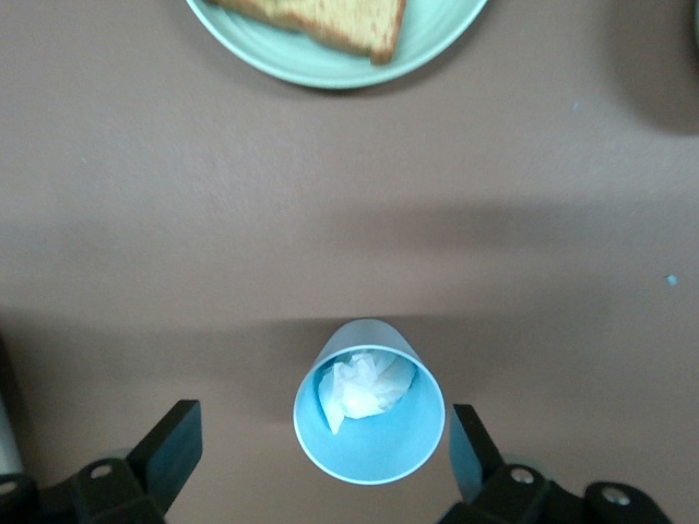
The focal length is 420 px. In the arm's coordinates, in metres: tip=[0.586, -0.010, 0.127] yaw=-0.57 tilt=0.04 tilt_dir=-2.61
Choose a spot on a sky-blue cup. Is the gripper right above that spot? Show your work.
Sky-blue cup: at (379, 448)
Going straight down, the gripper lands at: (338, 352)
Gap right in the picture ≈ 0.023 m
Gap up in the picture ≈ -0.053 m
Picture right, in the arm's axes = (cos(yaw), sin(yaw)) = (cos(-0.57), sin(-0.57)) = (0.842, -0.540)
Picture up, in the arm's axes = (-sin(yaw), cos(yaw)) = (0.540, 0.842)
Move = gap right × picture right + gap up × picture up = 0.023 × (0.842, -0.540) + (-0.053) × (0.540, 0.842) = (-0.009, -0.057) m
Goal = tip + move = (0.586, -0.010) + (-0.009, -0.057) = (0.577, -0.067) m
Length of the move = √((-0.009)² + (-0.057)²) = 0.058 m
Lined up (within 0.02 m)? 0.058 ≥ 0.02, so no
